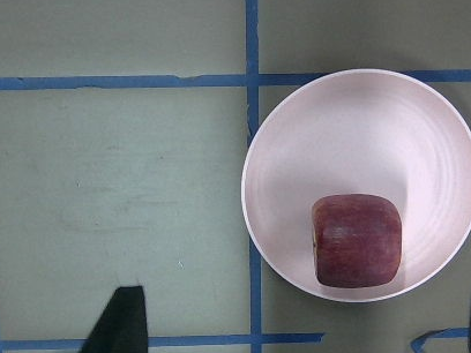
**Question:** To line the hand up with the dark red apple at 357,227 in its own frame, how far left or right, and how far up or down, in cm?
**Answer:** Right 4.9 centimetres and down 5.4 centimetres.

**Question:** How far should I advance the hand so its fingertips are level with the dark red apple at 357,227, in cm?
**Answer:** Around 23.3 centimetres.

